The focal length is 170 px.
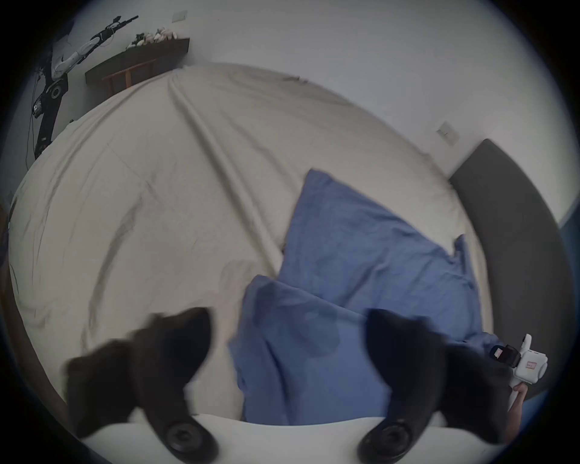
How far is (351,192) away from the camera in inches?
11.87

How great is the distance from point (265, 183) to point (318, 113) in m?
0.445

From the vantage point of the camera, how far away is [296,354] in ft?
0.464

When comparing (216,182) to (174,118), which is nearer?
(216,182)

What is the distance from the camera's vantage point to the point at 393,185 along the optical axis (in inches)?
15.32

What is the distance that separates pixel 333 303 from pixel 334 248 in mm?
74

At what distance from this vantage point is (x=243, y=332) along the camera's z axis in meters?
0.141

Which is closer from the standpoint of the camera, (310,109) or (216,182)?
(216,182)

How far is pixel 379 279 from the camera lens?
0.735ft

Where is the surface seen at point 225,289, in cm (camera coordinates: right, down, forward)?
(-6.5, 5.7, 15.8)

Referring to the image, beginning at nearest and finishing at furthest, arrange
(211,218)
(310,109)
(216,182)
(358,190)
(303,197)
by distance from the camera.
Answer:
1. (211,218)
2. (216,182)
3. (303,197)
4. (358,190)
5. (310,109)

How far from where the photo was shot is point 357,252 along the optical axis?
235 millimetres

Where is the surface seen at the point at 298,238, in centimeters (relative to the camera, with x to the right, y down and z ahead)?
(1.0, 0.7, 21.4)

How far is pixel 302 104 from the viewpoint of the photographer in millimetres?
505

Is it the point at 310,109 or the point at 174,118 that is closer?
the point at 174,118

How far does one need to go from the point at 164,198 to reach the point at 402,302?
0.374 metres

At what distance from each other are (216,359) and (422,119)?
1.391 m

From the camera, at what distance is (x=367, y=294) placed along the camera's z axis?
8.07 inches

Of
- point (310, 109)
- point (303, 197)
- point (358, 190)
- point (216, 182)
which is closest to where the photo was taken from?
point (216, 182)

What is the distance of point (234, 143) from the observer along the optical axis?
27.5 centimetres

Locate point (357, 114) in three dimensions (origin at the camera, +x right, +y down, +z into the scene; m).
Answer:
(0.339, -0.599, 0.693)

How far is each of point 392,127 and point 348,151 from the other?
856mm

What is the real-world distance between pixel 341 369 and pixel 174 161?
35.9 centimetres
